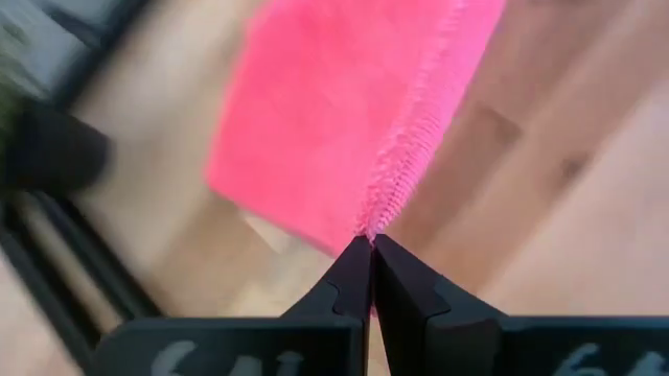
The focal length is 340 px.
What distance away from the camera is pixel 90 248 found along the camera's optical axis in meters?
0.294

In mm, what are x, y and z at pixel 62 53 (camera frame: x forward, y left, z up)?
(331, 272, 136)

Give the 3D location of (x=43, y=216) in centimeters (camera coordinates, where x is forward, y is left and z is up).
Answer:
(31.5, 27.7, -2.3)

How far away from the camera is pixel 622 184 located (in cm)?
21.5

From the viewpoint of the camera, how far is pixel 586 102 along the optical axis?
0.228 metres

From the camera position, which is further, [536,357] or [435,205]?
[435,205]

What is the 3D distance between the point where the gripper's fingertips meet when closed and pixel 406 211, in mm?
143

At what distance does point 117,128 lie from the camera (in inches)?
13.06

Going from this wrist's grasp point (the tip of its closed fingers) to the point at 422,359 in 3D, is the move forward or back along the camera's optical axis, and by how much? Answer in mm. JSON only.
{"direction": "back", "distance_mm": 49}

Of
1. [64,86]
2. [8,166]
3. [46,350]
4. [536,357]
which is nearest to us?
[536,357]

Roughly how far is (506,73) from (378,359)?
0.225 m

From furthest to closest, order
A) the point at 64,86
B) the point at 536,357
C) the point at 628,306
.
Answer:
1. the point at 64,86
2. the point at 628,306
3. the point at 536,357

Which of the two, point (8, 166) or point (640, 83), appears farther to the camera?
point (8, 166)

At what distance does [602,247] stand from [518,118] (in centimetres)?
9.9

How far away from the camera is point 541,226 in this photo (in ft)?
0.733

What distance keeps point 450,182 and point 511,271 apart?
0.072 meters

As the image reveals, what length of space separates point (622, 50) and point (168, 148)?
0.364 meters

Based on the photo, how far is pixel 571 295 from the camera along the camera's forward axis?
213mm

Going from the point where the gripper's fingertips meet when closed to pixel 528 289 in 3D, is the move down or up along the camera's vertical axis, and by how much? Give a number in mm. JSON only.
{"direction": "down", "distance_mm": 45}

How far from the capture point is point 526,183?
0.230 m

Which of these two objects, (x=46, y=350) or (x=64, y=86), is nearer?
(x=46, y=350)

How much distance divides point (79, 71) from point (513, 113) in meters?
0.398

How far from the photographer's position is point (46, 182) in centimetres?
28.1

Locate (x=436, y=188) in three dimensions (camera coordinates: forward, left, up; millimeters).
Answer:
(245, -71, 2)

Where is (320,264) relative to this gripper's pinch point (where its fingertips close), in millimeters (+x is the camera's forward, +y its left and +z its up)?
(148, 23, -36)

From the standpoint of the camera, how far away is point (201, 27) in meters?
0.325

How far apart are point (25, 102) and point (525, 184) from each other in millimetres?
355
